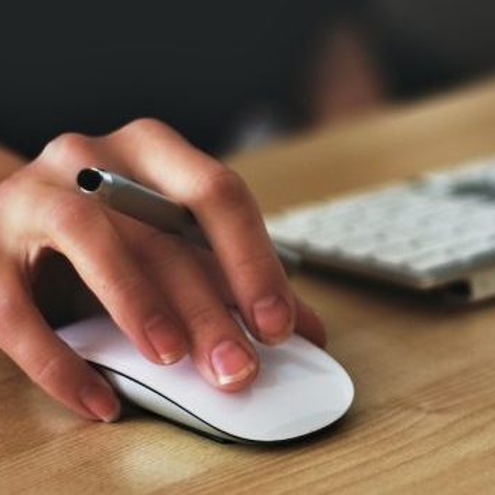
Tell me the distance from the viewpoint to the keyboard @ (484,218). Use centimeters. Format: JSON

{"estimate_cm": 99}

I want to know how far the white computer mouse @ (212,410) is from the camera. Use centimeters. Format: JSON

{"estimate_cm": 79}

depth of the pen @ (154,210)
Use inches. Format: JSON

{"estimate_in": 32}

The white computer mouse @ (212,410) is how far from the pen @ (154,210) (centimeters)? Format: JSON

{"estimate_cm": 8}

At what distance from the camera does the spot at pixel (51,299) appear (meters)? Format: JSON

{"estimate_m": 0.88}

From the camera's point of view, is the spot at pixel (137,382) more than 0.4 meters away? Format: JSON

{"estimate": true}

